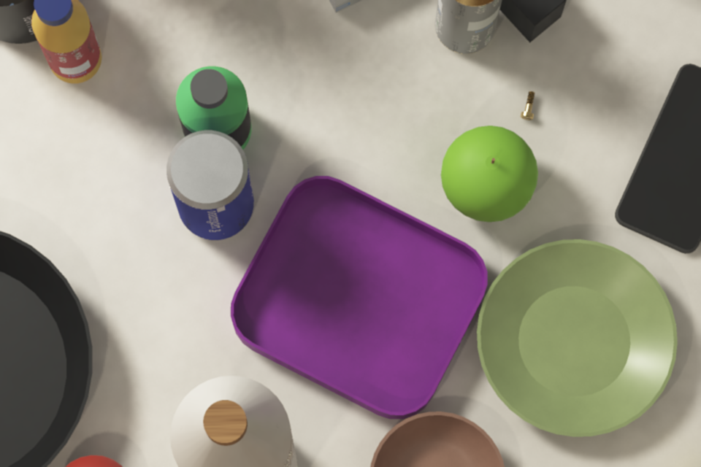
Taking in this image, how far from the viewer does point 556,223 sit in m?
1.754

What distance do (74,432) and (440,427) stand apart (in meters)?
0.308

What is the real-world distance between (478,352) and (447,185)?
14.5 centimetres

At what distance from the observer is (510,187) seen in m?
1.689

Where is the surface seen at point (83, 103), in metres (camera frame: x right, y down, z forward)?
(-0.233, -0.114, 1.775)

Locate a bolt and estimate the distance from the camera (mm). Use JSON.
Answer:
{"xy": [529, 107], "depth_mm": 1768}

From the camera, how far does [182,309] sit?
5.693 ft

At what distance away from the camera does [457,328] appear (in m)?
1.730

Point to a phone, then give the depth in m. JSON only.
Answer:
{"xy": [669, 171], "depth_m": 1.756}

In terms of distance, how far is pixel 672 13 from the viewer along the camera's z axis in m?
1.797

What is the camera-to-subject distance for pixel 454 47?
69.79 inches

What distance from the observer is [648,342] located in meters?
1.720

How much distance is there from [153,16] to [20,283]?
264 millimetres

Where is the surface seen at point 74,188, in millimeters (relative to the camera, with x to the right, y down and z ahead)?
(-239, -39, 1758)

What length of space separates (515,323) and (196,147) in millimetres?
314

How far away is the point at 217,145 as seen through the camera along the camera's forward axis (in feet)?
5.384
